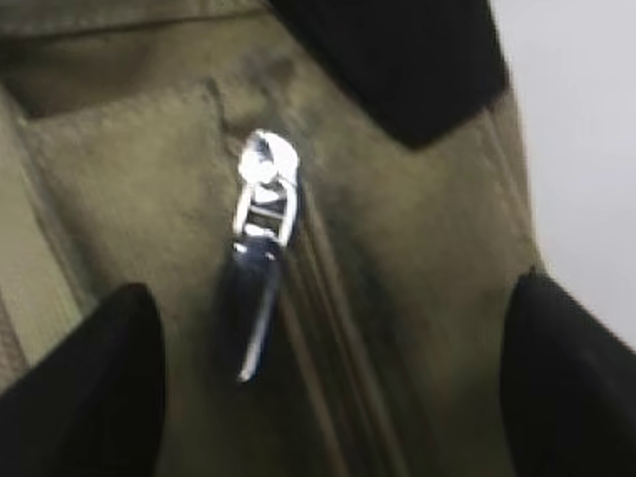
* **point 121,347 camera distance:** 0.10 m
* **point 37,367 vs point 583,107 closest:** point 37,367
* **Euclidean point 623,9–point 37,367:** 0.30 m
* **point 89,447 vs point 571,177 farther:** point 571,177
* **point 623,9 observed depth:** 0.33 m
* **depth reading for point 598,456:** 0.09 m
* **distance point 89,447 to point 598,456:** 0.05 m
